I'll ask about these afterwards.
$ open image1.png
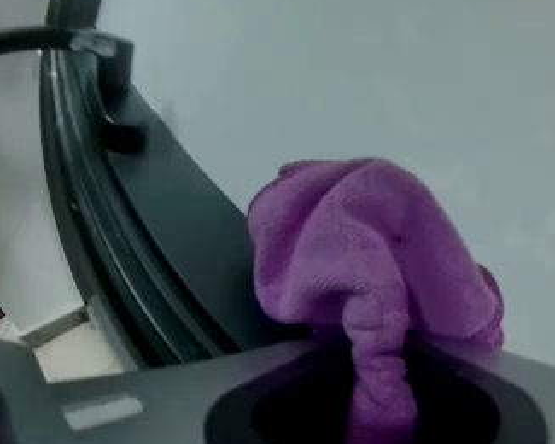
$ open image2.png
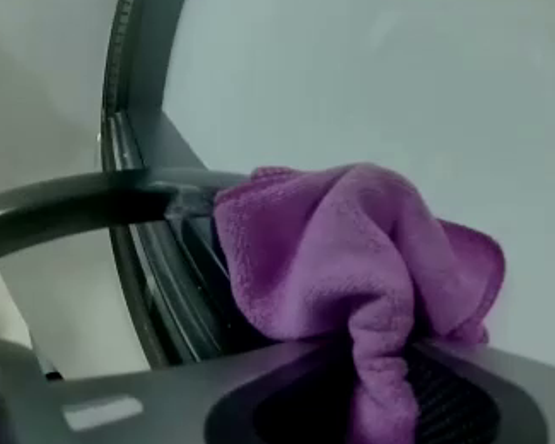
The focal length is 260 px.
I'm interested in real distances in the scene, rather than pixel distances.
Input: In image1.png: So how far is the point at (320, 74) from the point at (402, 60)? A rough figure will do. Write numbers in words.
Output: Forty-five millimetres.
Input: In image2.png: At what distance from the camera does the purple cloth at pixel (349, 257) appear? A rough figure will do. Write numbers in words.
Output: Eighty-five millimetres.
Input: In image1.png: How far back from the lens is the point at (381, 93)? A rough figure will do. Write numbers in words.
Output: One hundred eleven millimetres.
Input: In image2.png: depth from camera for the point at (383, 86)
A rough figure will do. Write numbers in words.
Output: One hundred eight millimetres.
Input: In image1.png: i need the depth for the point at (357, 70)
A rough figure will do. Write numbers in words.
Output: One hundred sixteen millimetres.
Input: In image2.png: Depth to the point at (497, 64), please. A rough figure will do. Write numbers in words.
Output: Sixty-three millimetres.
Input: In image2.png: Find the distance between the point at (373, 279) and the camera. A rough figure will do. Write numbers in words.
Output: Eighty millimetres.
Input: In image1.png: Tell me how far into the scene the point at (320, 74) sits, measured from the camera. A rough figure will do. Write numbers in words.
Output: One hundred twenty-eight millimetres.
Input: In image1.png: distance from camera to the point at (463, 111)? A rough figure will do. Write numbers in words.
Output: Ninety millimetres.
